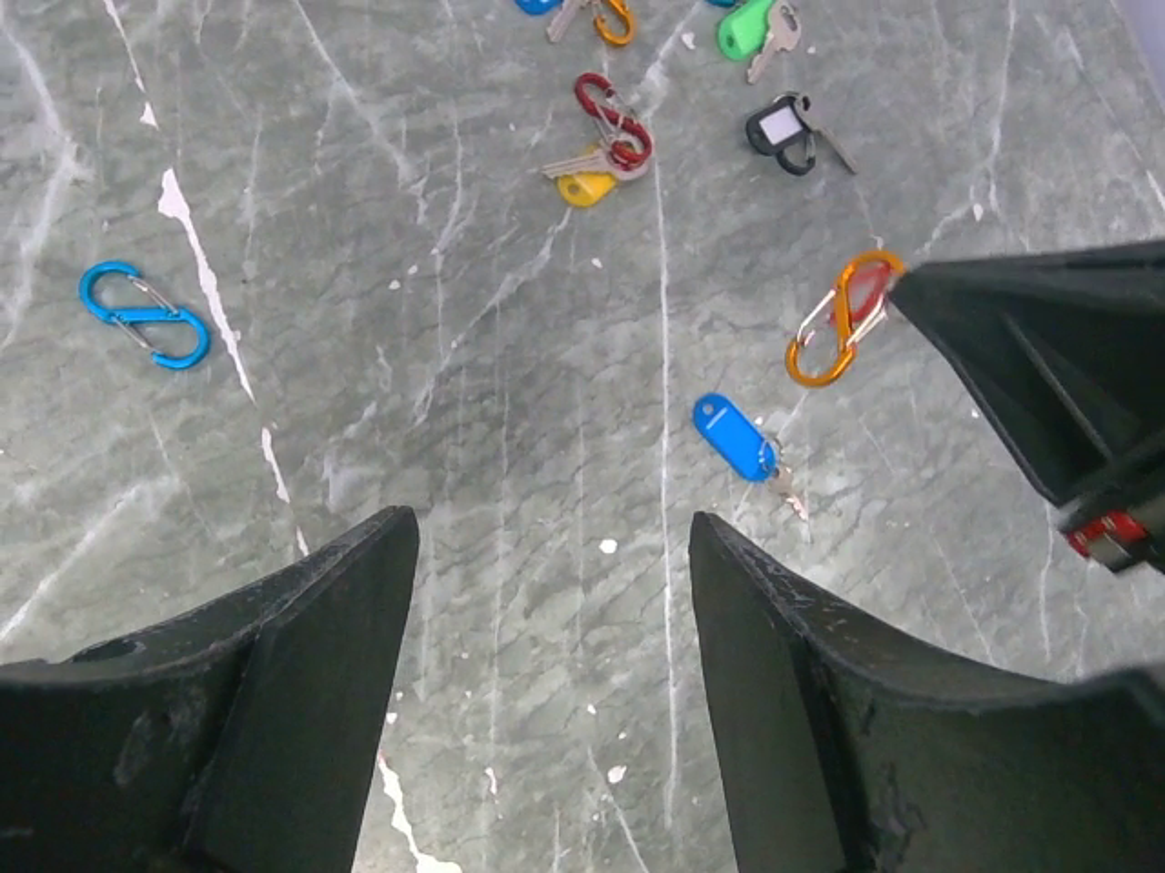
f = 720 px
<question>Do you know how wide the blue clip seen at column 168, row 313 is? Use centimetres. Tell me briefly.</question>
<answer>Best guess: 1.9 cm.</answer>
<question>Tell me how long the blue clip seen at column 168, row 313 is, end to end. Use centimetres. Tell me briefly.</question>
<answer>5.3 cm or so.</answer>
